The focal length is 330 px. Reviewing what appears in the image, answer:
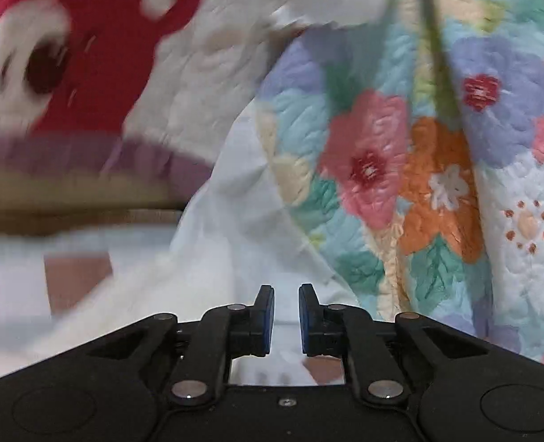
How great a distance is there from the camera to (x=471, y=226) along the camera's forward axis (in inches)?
12.94

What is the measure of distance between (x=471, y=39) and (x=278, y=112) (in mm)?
256

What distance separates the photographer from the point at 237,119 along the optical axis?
344 millimetres

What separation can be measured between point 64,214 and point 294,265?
0.895ft

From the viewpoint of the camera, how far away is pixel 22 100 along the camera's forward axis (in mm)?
191

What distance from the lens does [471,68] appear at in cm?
29.8

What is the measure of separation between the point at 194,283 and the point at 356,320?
25.1cm

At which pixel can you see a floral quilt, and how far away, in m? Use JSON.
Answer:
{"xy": [491, 132], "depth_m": 0.285}

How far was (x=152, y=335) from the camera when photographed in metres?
0.08

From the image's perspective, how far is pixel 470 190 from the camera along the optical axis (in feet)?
1.09

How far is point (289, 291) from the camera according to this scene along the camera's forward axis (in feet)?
1.16

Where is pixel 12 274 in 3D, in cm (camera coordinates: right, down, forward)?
(-24.4, 5.1, 23.4)

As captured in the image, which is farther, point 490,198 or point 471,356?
point 490,198

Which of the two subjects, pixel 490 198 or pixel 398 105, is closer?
pixel 490 198

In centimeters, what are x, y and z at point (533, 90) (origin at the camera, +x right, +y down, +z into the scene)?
(27.0, -13.6, 24.2)

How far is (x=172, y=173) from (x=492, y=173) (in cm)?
35.7

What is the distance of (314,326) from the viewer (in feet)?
0.31

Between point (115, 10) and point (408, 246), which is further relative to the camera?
point (408, 246)
